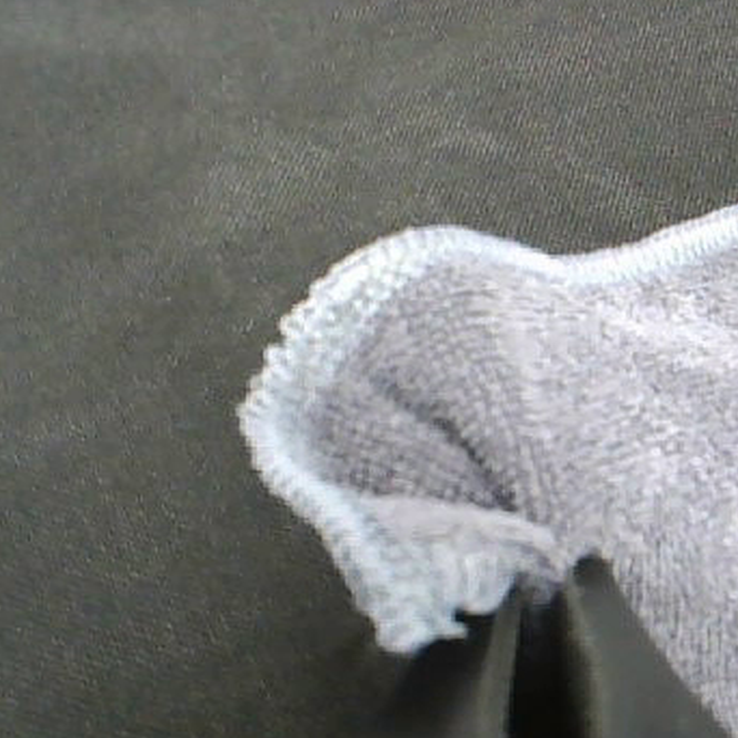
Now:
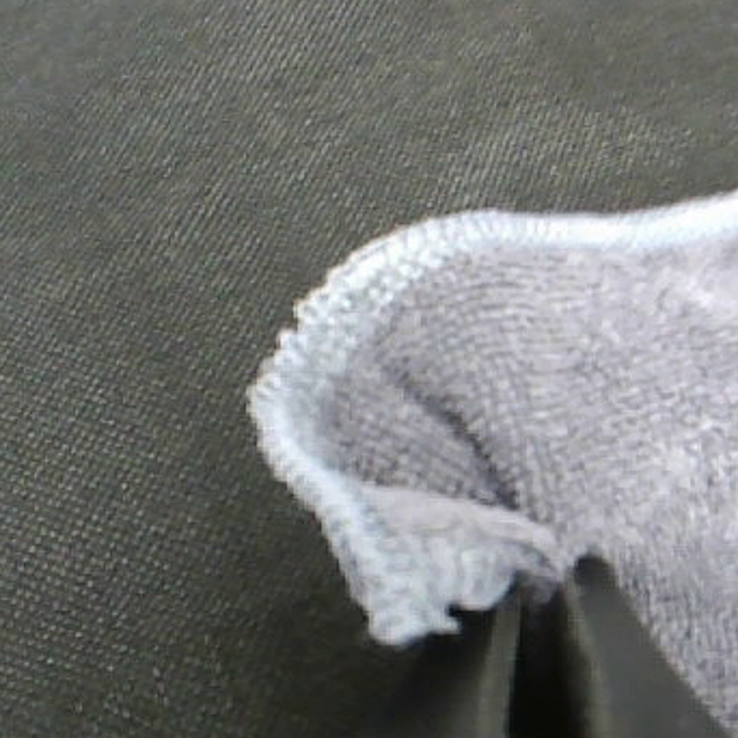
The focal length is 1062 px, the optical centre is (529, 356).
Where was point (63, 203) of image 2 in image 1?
[57, 361]
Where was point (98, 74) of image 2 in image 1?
[79, 244]
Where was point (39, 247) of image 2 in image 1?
[39, 400]
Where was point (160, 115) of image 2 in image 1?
[133, 279]
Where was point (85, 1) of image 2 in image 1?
[64, 178]
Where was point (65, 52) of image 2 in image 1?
[50, 226]
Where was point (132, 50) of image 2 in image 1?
[107, 222]
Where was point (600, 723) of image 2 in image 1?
on the gripper
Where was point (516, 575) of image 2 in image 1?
moved
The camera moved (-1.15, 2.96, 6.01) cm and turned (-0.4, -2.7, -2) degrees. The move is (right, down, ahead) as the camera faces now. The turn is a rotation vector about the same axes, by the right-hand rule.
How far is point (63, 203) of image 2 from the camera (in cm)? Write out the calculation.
In image 1: (57, 361)
Lens distortion: small
Corrected for the turn = (57, 361) rotated by (0.4, 2.7, 2) degrees = (116, 338)
Shift in y = 338 − 203 = 135 px
Pixels from centre = 338 − 356 = -18 px
Depth = (focal length × move down − pixels from centre × move ahead) / shift = (1062 × 2.96 − (-18) × 6.01) / 135 = (3143.52 − (-108.18)) / 135 = 3251.7 / 135 = 24.1 cm
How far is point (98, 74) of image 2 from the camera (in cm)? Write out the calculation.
In image 1: (79, 244)
Lens distortion: small
Corrected for the turn = (79, 244) rotated by (0.4, 2.7, 2) degrees = (141, 224)
Shift in y = 224 − 74 = 150 px
Pixels from centre = 224 − 356 = -132 px
Depth = (focal length × move down − pixels from centre × move ahead) / shift = (1062 × 2.96 − (-132) × 6.01) / 150 = (3143.52 − (-793.32)) / 150 = 3936.84 / 150 = 26.2 cm
